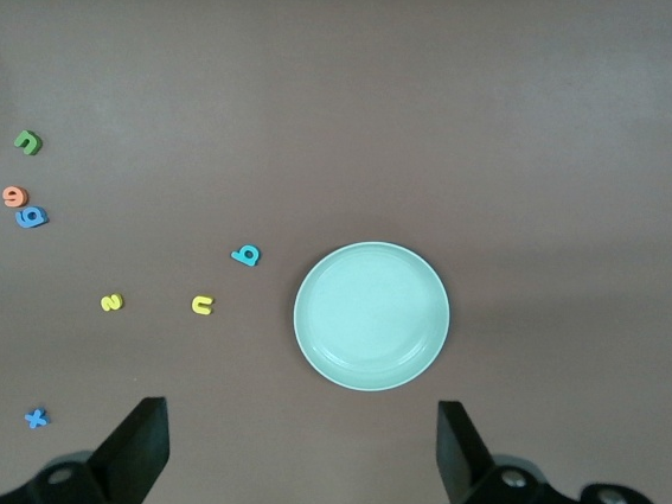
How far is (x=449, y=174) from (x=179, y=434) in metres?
0.508

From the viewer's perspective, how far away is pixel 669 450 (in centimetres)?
64.6

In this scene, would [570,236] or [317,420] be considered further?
[317,420]

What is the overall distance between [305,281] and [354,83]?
0.821 ft

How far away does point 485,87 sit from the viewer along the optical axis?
1.823 feet

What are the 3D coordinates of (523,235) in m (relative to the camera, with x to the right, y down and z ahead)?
(0.242, -0.021, 0.590)

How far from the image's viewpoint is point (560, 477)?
25.73 inches

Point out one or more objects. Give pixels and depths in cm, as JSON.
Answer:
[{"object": "pale green plate", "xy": [371, 316], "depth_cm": 60.7}]

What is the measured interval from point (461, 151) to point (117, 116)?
0.428m

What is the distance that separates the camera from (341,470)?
2.137ft

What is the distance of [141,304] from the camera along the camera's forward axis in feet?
1.987

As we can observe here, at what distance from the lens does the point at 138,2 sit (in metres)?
0.536

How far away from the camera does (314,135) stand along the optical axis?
0.566 metres

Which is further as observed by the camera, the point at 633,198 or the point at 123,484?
the point at 633,198

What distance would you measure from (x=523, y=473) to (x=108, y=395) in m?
0.650

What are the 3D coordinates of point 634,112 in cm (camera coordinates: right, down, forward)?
(37.2, -17.4, 56.2)

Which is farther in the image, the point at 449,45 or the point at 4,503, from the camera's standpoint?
the point at 449,45

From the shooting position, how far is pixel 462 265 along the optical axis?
597 mm
